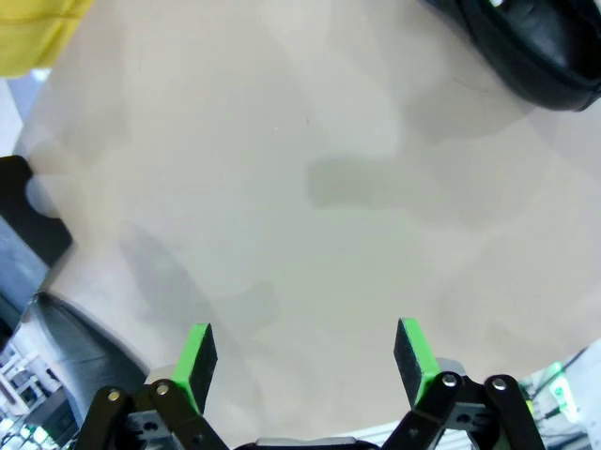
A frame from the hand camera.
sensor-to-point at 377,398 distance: 0.352 m
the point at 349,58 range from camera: 0.230 m
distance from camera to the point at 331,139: 0.258 m
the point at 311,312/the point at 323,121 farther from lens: The point at 311,312
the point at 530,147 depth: 0.214 m
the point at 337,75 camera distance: 0.237 m
